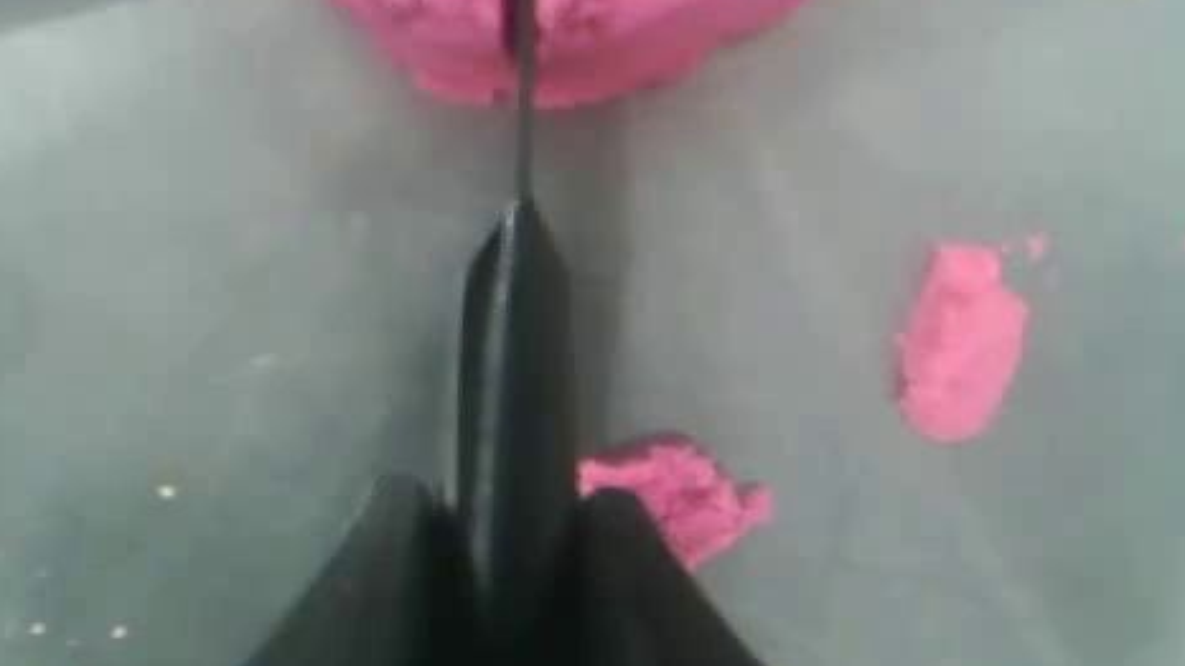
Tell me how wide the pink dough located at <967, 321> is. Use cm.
1.3 centimeters.

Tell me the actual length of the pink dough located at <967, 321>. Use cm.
2.1 centimeters.

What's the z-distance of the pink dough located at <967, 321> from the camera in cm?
13.6 centimeters.

